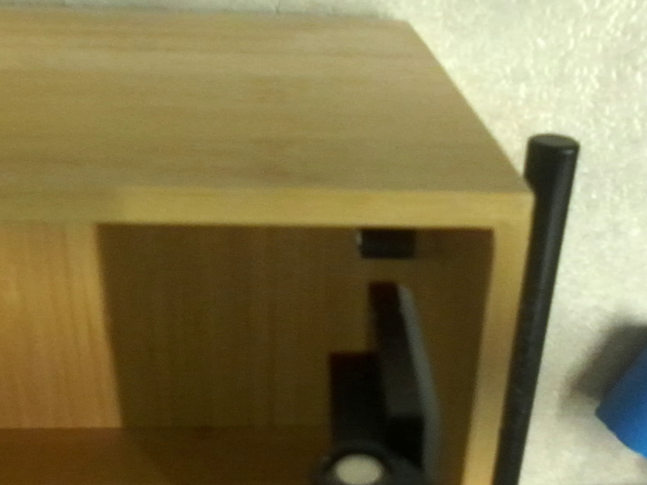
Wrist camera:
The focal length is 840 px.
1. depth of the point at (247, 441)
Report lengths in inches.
11.8 in
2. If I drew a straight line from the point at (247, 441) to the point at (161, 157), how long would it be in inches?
7.3 in
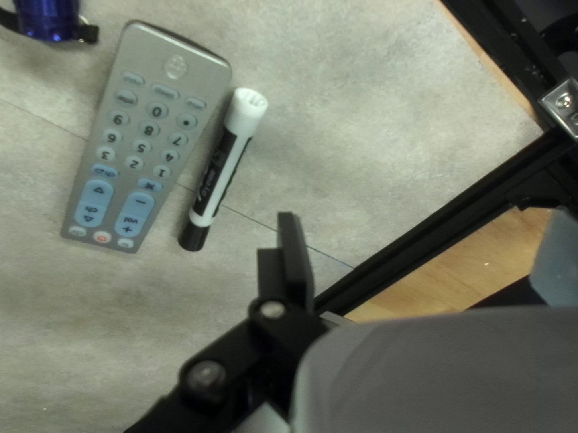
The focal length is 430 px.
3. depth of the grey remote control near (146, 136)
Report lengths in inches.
8.2 in
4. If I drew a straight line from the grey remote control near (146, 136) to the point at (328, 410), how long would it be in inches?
6.9 in
